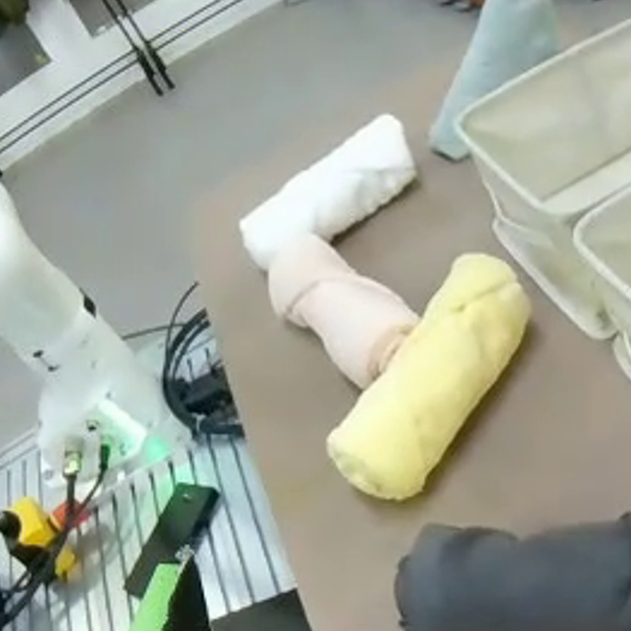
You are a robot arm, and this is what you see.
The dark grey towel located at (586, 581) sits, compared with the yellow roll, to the right in the photo.
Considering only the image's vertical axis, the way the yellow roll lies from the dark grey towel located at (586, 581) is up.
